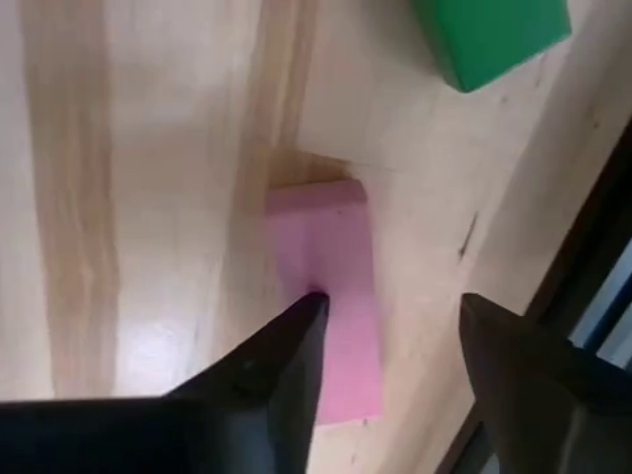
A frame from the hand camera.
Is distance camera to point (36, 20) smaller than 5.4 cm? Answer yes or no.
no
Who is nearer to the camera, point (474, 173) or point (400, 454)?
point (474, 173)
how far away is point (474, 173) from point (233, 277)
6.7 cm
Am I right that point (499, 140) is closer to the camera than point (115, 365), or not? Answer yes or no.
yes
How far away from the viewer does point (340, 258) sit?
10.2 cm
Any idea how far point (36, 20) is from point (340, 258)?
7.5 cm
